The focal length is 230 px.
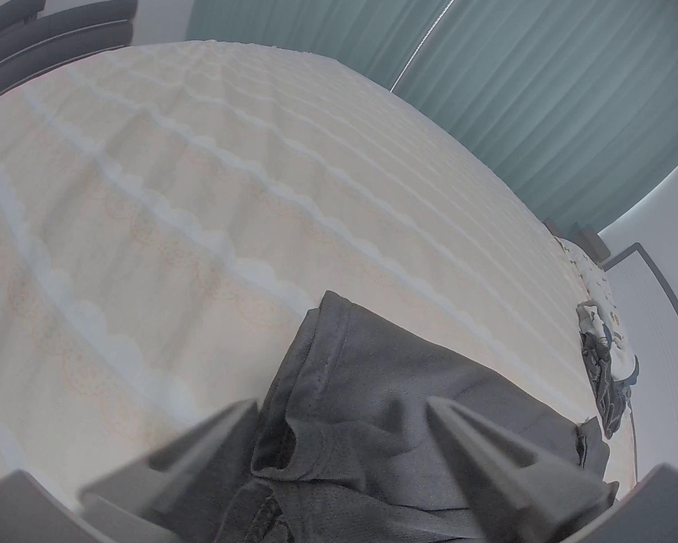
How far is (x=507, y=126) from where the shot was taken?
1.034 m

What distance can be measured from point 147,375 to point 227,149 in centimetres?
18.4

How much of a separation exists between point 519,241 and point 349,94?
1.754ft

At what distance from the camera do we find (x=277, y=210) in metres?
0.165

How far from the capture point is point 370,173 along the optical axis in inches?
10.49

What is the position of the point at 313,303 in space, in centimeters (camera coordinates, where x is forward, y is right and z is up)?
(13.6, -1.5, -1.9)

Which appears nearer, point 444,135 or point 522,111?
point 444,135

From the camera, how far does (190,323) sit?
0.099 meters

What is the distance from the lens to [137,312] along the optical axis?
0.088m

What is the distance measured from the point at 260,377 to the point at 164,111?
26.8 centimetres

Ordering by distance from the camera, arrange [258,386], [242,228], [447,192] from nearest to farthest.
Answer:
[258,386] < [242,228] < [447,192]

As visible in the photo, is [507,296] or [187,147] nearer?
[187,147]

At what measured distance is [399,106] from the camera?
0.700 metres

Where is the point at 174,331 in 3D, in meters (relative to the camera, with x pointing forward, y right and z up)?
(0.093, -0.078, -0.027)

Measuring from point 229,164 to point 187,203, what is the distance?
0.184ft

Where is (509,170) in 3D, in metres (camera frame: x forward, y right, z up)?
(1.190, 1.063, 0.652)

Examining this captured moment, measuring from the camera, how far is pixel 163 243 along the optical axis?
113 millimetres

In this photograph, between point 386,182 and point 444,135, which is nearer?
point 386,182

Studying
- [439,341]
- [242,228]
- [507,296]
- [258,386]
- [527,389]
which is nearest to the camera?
[258,386]

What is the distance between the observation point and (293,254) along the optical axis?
0.491 feet

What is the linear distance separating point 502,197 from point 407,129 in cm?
41.2

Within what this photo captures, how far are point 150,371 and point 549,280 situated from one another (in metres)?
0.719

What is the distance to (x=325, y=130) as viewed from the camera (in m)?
0.286
